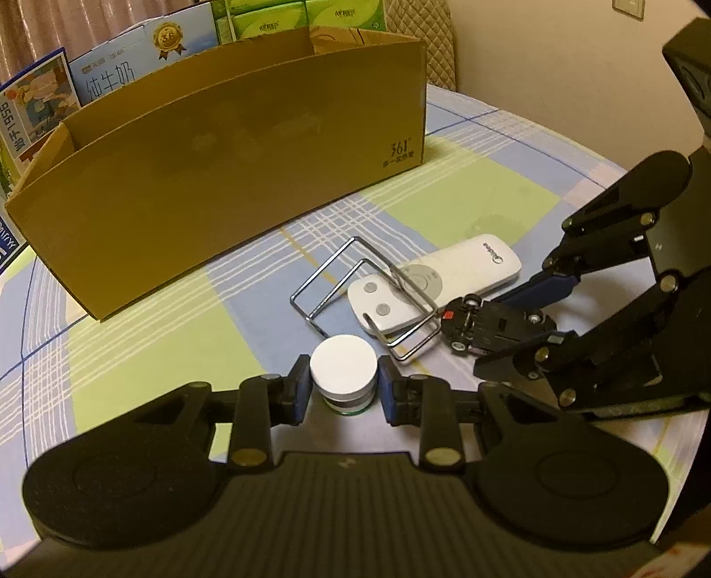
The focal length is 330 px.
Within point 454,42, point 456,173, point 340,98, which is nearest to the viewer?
point 340,98

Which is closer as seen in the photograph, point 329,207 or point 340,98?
point 340,98

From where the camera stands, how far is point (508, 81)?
0.746 meters

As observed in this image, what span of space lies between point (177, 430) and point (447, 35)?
1.027 metres

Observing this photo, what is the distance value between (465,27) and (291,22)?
62.6cm

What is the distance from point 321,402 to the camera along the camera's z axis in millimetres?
166

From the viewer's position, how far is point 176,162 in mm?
179

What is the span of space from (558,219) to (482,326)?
0.157m

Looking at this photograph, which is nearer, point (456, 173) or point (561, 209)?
point (561, 209)

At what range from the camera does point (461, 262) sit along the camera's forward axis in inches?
7.92

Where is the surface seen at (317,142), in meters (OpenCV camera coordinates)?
(-0.022, -0.103, 0.230)

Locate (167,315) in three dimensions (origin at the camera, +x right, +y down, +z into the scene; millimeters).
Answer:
(-132, 24, 216)

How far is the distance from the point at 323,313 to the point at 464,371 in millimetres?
92

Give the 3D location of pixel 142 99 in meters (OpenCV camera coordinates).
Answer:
(-0.235, -0.209, 0.283)

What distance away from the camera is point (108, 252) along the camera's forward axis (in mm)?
187

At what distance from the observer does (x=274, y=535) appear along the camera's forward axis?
0.040 meters

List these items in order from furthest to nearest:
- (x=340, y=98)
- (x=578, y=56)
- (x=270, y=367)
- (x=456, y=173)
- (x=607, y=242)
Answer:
(x=578, y=56), (x=456, y=173), (x=340, y=98), (x=270, y=367), (x=607, y=242)

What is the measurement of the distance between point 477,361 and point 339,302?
0.306 ft

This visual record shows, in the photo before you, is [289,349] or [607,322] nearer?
[607,322]

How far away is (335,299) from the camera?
213 mm

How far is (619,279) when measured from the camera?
0.193m

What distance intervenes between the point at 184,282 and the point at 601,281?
1.051ft

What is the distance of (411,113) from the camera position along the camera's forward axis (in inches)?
10.14
